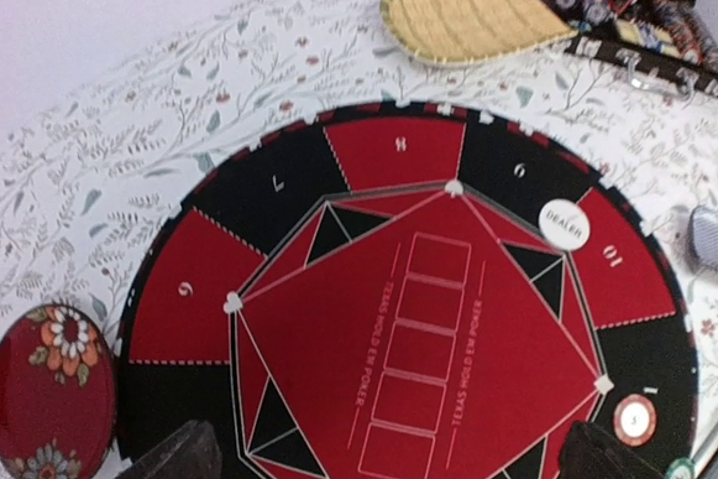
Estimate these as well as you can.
In the photo, the small red patterned dish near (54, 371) is found to the left of the gripper.
Projected onto the approach axis, the distance from the fingertips to the small red patterned dish comes to one hundred twenty-three millimetres.
